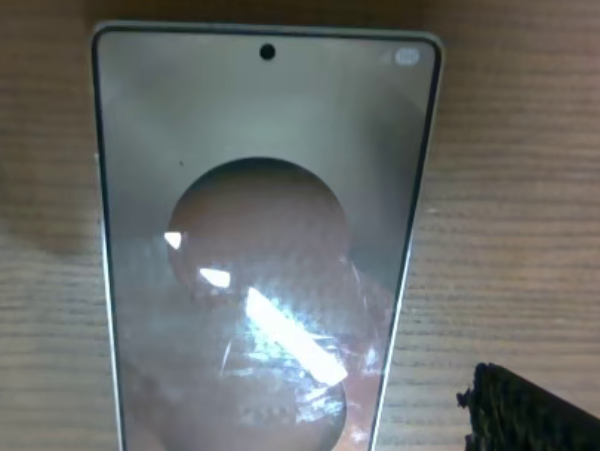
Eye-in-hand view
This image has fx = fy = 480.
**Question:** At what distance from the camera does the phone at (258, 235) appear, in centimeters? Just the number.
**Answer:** 12.0

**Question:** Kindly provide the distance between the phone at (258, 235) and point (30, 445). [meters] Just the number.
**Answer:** 0.105

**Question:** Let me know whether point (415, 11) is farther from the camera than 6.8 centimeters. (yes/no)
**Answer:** yes

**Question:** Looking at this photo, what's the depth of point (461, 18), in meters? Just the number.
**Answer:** 0.118

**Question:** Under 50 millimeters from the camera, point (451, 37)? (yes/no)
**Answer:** no

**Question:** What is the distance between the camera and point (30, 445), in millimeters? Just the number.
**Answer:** 144

